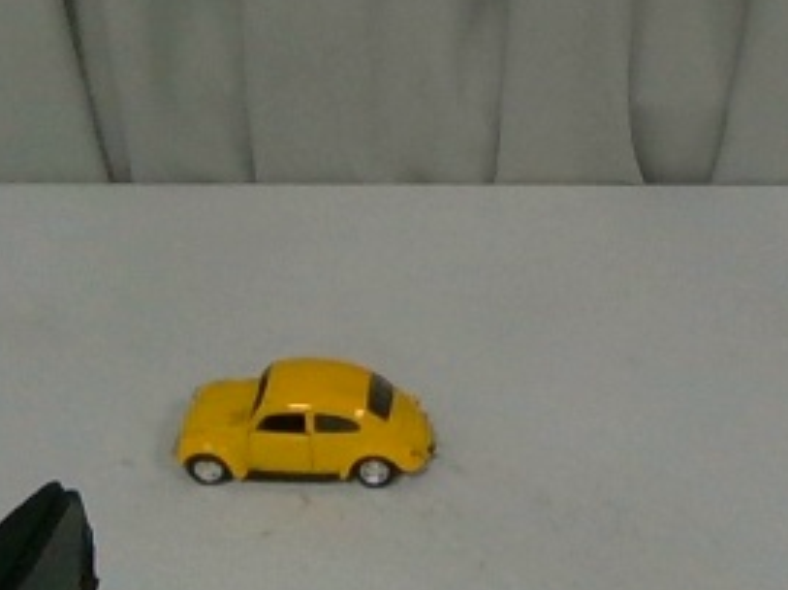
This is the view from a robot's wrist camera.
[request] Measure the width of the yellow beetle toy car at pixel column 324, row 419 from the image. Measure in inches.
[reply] 1.8
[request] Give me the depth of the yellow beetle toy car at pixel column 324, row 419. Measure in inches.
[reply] 17.3
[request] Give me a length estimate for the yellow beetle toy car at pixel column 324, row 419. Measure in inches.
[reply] 3.8
